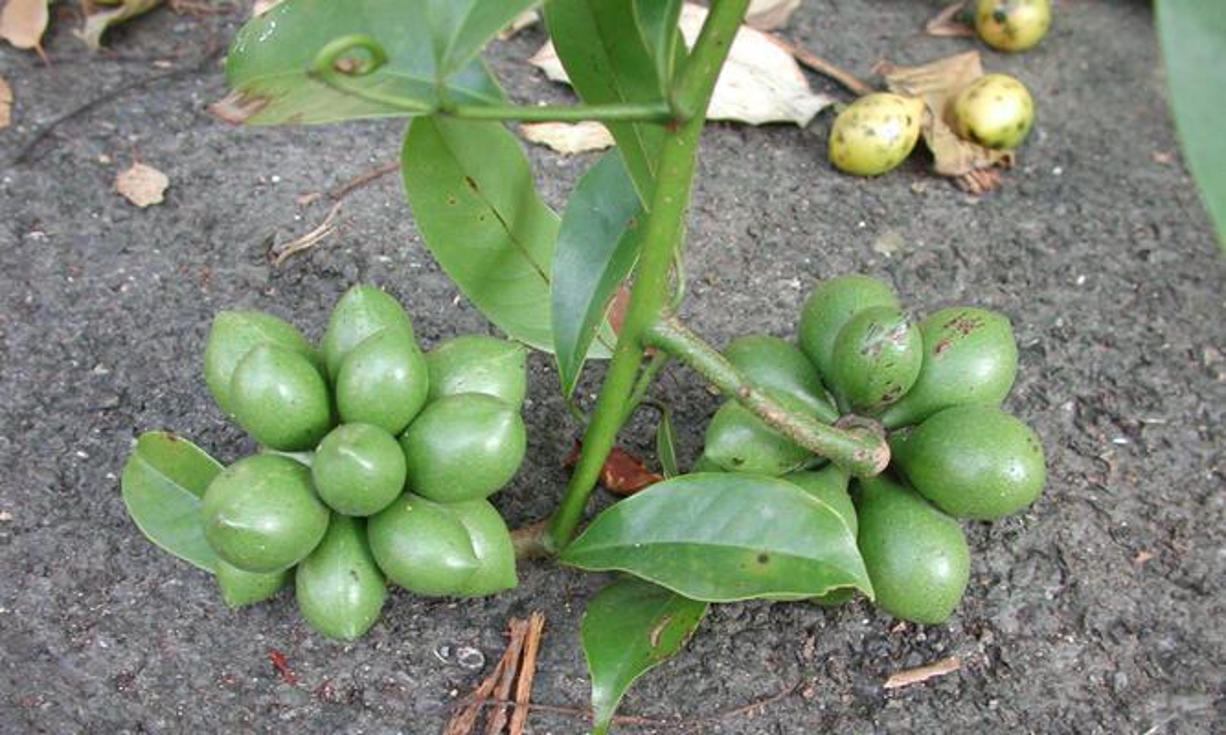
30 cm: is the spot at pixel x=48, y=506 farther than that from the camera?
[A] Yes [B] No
[A]
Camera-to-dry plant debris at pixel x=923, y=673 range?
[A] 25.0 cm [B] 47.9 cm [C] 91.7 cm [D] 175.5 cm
[B]
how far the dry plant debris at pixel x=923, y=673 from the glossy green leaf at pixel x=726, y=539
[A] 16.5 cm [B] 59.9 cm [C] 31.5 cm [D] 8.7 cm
[D]
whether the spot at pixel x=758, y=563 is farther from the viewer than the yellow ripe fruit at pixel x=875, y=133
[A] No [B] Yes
[A]
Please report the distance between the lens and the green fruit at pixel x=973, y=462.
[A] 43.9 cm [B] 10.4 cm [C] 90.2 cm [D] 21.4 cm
[A]
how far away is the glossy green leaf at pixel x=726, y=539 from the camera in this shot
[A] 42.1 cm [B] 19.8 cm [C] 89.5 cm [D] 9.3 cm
[A]
